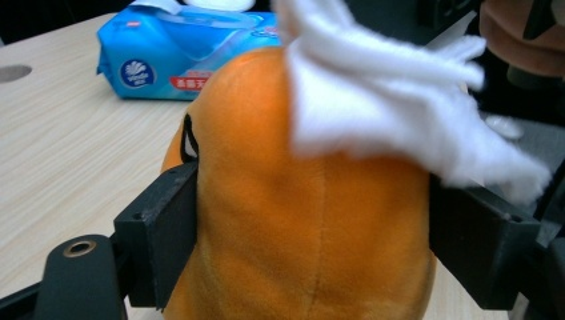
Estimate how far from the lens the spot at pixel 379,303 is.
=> Somewhere near 7.9 centimetres.
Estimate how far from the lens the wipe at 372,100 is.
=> Somewhere near 6.6 centimetres.
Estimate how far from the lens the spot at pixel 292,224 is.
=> Somewhere near 7.4 centimetres.
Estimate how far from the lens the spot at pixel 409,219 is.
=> Somewhere near 7.9 centimetres.
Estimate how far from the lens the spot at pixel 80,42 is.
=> Somewhere near 41.8 centimetres.
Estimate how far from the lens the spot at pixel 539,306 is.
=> Somewhere near 6.0 centimetres.
